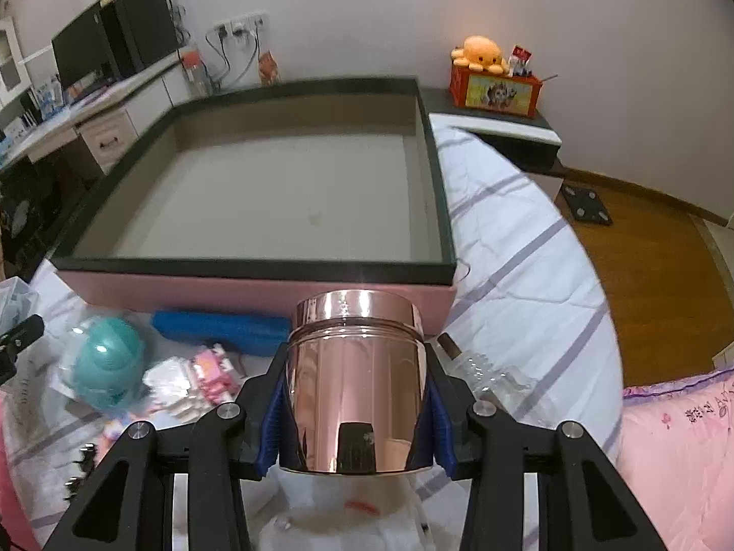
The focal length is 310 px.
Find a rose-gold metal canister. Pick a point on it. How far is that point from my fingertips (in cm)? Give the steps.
Where the fingertips would meet: at (355, 359), depth ≈ 12.9 cm
Rose-gold metal canister: at (357, 357), depth ≈ 8.3 cm
Ahead = object depth − fingertip depth = 8.3 − 12.9 = -4.6 cm
Right of the fingertips ≈ 0.0 cm
Down from the fingertips ≈ -1.4 cm
Total distance = √(ahead² + right² + down²) = √((-4.6)² + 0.0² + (-1.4)²) = 4.8 cm
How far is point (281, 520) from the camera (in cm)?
10.9
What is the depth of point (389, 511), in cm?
11.0
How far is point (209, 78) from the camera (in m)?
1.072
